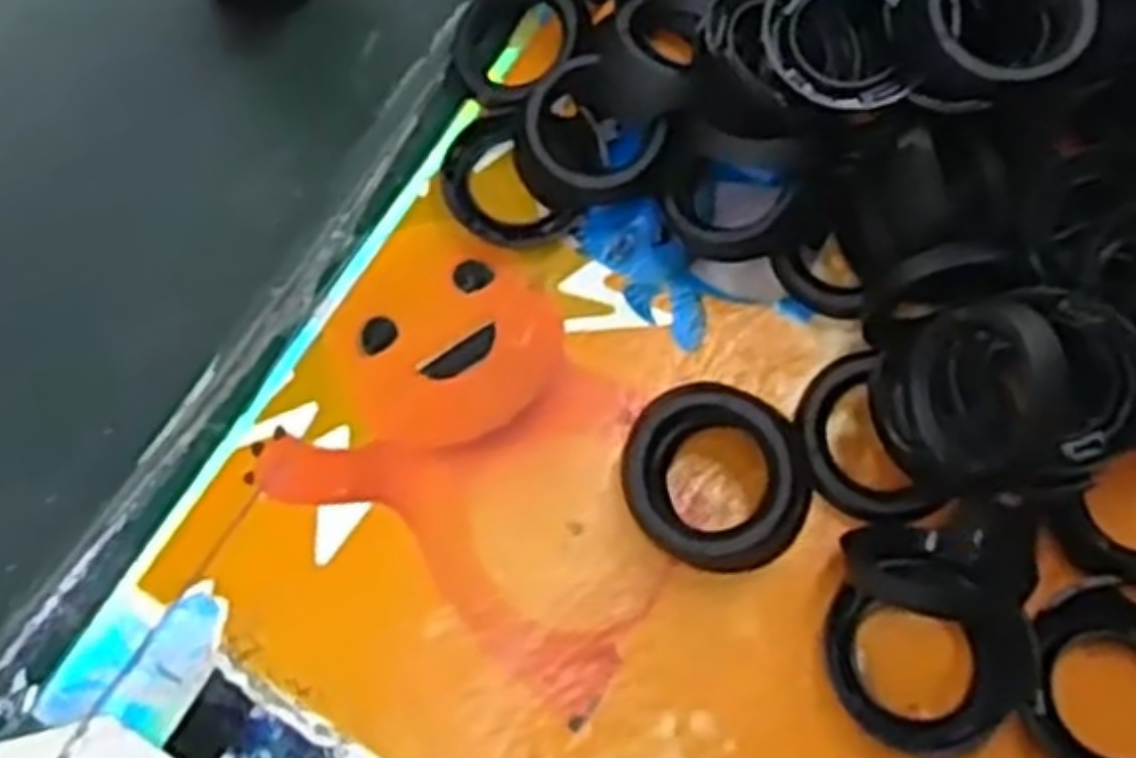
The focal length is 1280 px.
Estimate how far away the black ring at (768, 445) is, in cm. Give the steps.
Edges: (619, 478), (808, 479)
True size ≈ 6.7 cm
Apparent size = sqrt((808 - 619)^2 + (479 - 478)^2) = 189 px
Distance from the camera = focal length * true size / apparent size = 1280 * 6.7 / 189 = 45.4 cm
